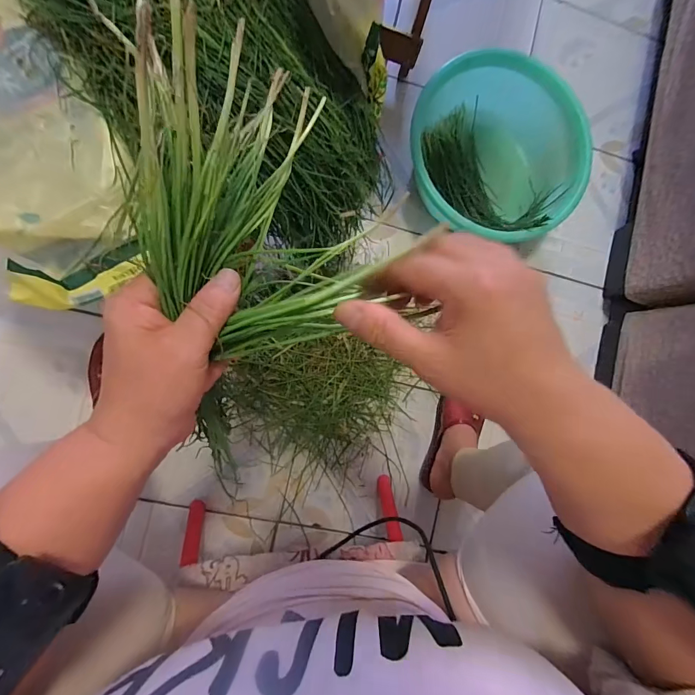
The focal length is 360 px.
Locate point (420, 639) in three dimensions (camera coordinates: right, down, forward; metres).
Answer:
(0.041, 0.163, 0.203)

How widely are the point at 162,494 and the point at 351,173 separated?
1.971 ft

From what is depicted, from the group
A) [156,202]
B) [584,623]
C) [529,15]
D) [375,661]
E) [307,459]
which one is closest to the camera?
[156,202]

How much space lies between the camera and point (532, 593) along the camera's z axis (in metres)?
0.279

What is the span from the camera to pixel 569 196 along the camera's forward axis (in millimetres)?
657

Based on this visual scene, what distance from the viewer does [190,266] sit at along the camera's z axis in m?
0.196

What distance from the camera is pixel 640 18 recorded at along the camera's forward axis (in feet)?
2.553

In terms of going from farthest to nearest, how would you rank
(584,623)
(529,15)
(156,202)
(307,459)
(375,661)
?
(529,15)
(307,459)
(584,623)
(375,661)
(156,202)

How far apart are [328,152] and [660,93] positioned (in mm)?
749

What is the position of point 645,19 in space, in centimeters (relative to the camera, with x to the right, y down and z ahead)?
(63.5, -70.0, 77.7)

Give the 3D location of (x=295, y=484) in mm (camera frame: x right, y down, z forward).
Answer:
(-97, 256, 678)

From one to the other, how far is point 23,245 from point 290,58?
0.340 metres

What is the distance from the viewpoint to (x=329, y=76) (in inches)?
16.76

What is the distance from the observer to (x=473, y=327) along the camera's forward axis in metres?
0.169

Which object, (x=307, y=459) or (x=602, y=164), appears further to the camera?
(x=602, y=164)

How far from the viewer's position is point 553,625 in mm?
263

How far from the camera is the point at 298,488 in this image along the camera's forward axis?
0.679 m

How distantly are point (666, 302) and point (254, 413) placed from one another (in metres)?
0.750

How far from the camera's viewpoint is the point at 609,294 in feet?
2.448

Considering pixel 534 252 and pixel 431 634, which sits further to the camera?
pixel 534 252

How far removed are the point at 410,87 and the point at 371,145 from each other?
389 mm

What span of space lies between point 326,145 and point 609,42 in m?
0.798
